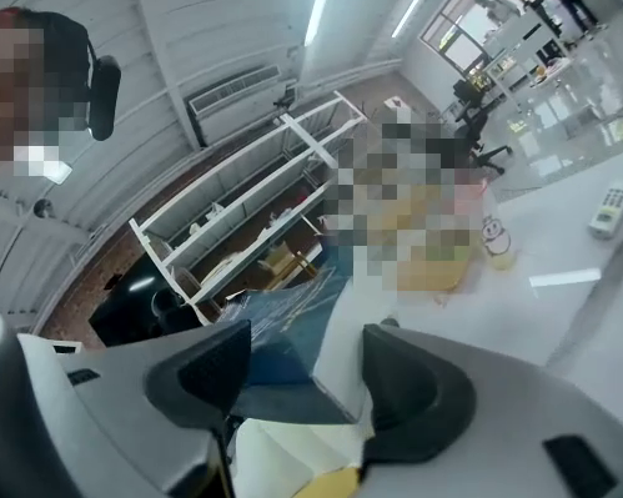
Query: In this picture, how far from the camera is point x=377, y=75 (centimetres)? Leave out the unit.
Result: 318.9
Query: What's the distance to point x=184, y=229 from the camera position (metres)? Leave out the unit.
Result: 1.963
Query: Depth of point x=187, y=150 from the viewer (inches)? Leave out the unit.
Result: 85.0
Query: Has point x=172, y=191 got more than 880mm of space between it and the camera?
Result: yes
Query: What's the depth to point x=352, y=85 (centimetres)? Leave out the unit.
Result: 298.5
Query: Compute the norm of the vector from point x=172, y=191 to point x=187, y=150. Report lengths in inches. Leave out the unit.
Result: 26.5
